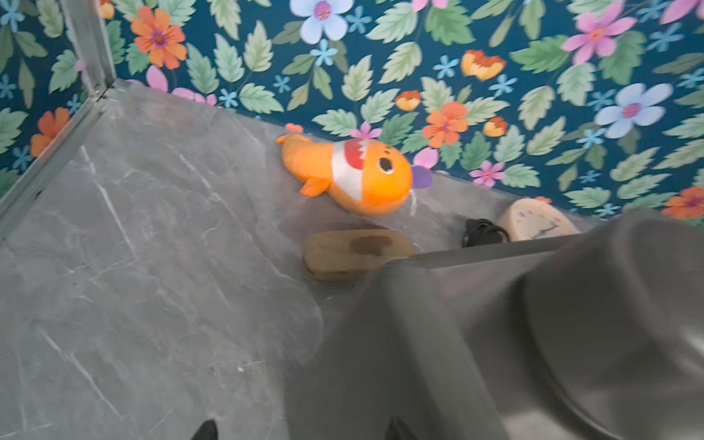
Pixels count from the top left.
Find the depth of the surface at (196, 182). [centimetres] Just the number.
48.5
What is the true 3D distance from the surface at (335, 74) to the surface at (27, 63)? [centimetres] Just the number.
44.3
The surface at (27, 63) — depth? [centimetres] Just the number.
43.4
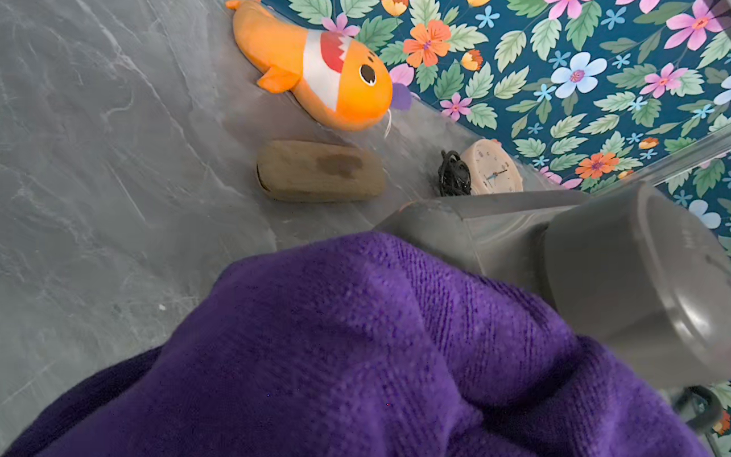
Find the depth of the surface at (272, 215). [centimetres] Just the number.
41.8
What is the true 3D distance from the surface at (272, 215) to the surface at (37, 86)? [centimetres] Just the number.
21.7
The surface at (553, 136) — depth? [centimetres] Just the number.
74.3
